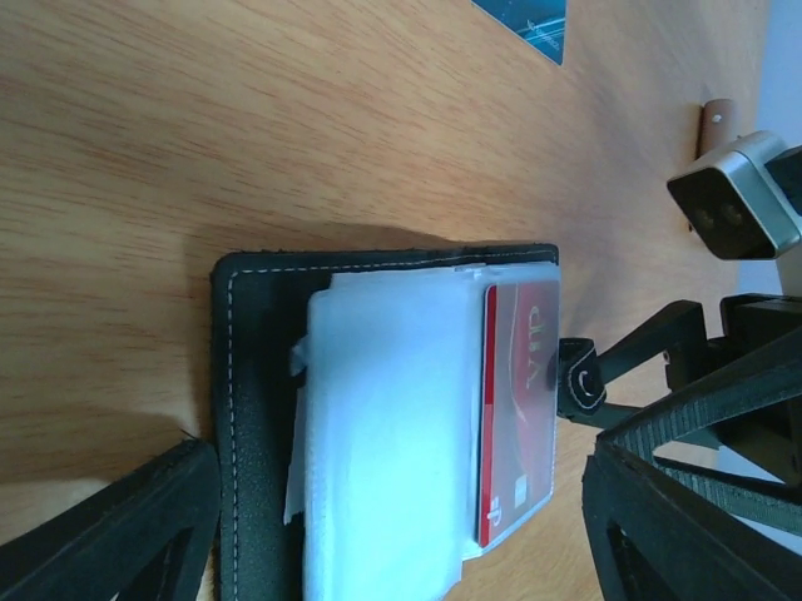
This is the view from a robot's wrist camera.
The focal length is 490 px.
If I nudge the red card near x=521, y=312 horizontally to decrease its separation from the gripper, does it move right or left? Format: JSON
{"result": "left"}

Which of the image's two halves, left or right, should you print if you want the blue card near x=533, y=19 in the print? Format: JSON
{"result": "right"}

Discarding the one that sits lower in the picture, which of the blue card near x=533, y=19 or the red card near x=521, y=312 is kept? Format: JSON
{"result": "the blue card"}

